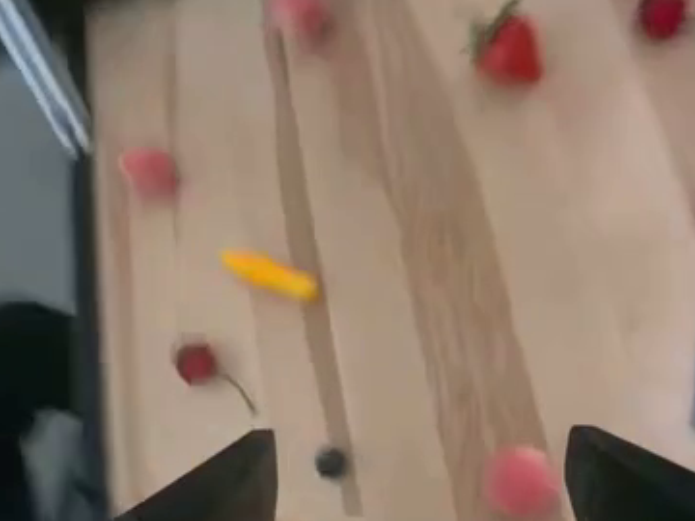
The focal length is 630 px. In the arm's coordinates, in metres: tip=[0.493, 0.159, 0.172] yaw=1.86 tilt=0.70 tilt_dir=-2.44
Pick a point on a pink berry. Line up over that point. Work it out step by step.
Pink berry: at (520, 481)
Spot straight below the gripper: (513, 488)
Error right in the picture ≈ 0.003 m
Error up in the picture ≈ 0.003 m
Picture right, in the arm's axes = (cos(yaw), sin(yaw)) = (cos(1.86), sin(1.86)) = (-0.285, 0.958)
Picture up, in the arm's axes = (-sin(yaw), cos(yaw)) = (-0.958, -0.285)
Move = error right × picture right + error up × picture up = 0.003 × (-0.285, 0.958) + 0.003 × (-0.958, -0.285) = (-0.004, 0.002) m
Target = tip + move = (0.493, 0.159) + (-0.004, 0.002) = (0.489, 0.161) m
Distance to move = √((-0.004)² + 0.002²) = 0.004 m
Already lined up (within 0.02 m)? 0.004 < 0.02, so yes
